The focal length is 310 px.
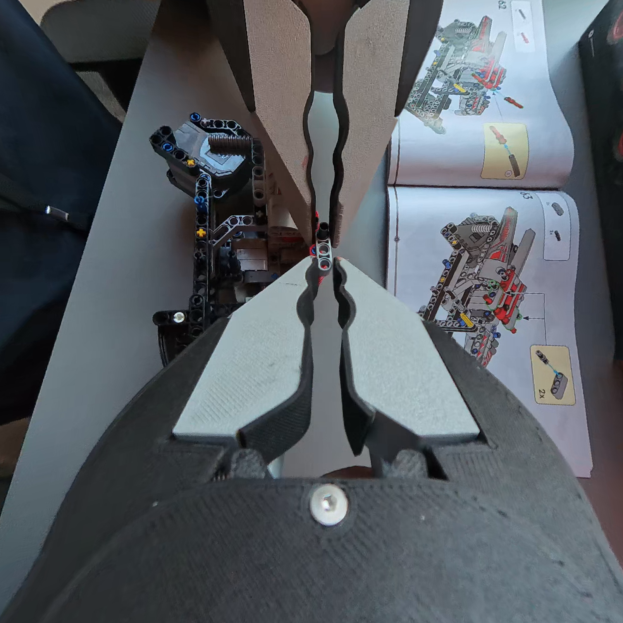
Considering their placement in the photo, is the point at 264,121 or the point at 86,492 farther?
the point at 264,121

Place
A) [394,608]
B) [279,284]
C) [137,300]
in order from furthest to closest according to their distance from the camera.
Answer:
[137,300] > [279,284] > [394,608]

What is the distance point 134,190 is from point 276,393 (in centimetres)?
24.3

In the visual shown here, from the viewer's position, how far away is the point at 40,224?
0.263 metres

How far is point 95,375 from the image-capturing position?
22.8 cm

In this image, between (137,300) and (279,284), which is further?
(137,300)

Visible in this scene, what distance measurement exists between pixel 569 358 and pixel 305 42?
0.237 meters

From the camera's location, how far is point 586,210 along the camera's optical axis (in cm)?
21.3

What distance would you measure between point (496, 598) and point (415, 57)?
0.161 meters

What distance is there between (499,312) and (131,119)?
32.3 centimetres

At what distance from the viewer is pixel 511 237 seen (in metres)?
0.203

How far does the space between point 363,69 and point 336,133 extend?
127 millimetres

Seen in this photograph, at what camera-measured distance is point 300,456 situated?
8.21 inches

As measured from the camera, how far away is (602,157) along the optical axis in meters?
0.208

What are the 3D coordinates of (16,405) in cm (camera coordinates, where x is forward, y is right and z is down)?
(33.6, -29.4, 9.1)

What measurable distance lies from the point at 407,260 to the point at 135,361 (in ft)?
0.662

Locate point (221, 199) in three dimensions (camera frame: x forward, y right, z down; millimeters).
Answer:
(194, -56, -71)

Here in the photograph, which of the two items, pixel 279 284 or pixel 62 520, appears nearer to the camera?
pixel 62 520

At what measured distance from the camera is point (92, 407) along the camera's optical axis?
225 mm

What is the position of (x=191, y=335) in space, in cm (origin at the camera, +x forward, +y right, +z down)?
(15.4, -5.7, 1.0)

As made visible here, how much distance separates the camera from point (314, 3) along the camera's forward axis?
0.126m

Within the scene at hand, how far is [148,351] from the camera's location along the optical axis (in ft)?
0.745

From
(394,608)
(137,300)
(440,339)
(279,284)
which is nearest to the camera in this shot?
(394,608)
